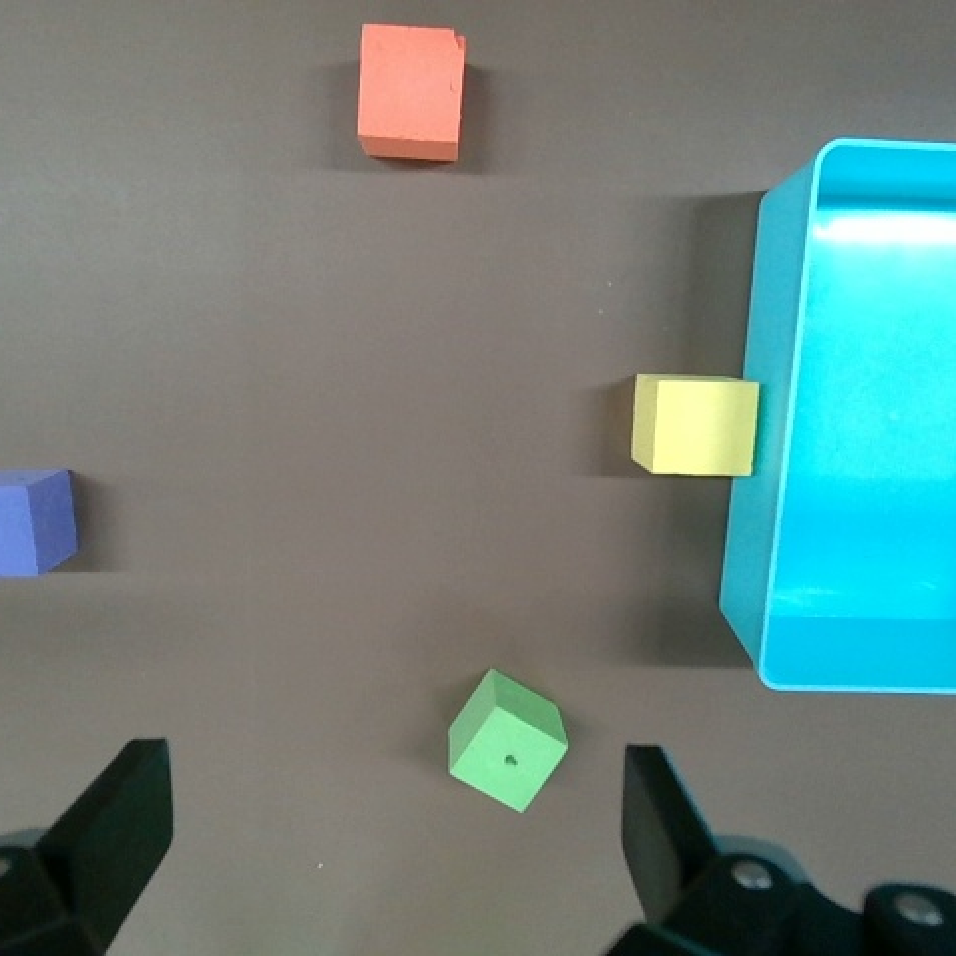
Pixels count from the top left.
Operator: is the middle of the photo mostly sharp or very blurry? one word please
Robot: sharp
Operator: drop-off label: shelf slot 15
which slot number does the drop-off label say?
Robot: the label says slot 15.
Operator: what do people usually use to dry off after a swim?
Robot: a towel
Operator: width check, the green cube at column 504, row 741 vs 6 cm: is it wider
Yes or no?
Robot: Yes
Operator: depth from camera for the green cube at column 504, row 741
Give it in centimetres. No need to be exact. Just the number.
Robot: 53
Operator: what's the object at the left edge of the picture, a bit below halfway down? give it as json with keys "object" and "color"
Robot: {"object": "block", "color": "blue"}
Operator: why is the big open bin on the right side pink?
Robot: it isn't pink, the bin on the right is bright blue.
